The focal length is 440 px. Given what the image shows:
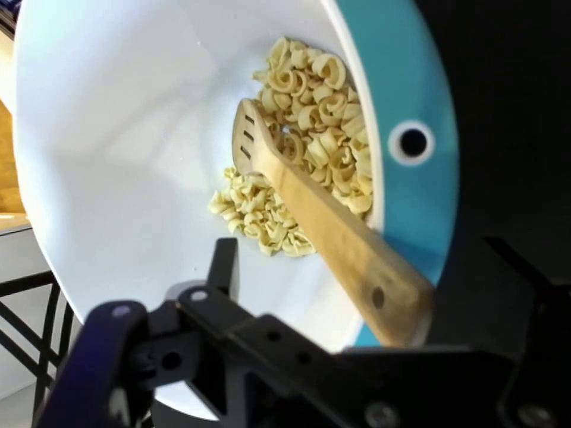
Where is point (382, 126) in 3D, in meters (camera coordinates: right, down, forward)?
(0.033, -0.030, 0.152)

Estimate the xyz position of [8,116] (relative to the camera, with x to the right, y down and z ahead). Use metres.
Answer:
(-1.518, -0.537, 2.372)

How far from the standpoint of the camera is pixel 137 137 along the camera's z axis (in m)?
0.366

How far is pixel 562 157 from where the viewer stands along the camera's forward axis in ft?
0.844

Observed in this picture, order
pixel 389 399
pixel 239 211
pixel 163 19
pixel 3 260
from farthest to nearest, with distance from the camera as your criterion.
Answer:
1. pixel 3 260
2. pixel 239 211
3. pixel 163 19
4. pixel 389 399

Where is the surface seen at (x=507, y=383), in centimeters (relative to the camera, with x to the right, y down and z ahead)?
(4.0, 3.0, 7.9)

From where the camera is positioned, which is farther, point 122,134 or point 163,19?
point 122,134

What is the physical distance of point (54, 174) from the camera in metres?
0.339

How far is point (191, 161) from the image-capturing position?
0.397m

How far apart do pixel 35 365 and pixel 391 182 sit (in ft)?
3.315

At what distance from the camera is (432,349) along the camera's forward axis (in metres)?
0.099

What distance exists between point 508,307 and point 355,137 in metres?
0.179

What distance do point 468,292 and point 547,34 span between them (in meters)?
0.167

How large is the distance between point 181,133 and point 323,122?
5.37 inches

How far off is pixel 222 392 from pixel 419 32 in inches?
4.94

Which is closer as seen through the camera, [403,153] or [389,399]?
[389,399]

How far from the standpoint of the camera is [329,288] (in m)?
0.330

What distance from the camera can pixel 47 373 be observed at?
3.085 feet

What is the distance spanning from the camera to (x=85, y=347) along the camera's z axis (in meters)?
0.094

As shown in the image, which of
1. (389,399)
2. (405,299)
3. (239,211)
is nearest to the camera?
(389,399)

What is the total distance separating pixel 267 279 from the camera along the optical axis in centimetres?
36.8

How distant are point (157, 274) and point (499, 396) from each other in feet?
1.054

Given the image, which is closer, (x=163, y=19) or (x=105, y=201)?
(x=163, y=19)
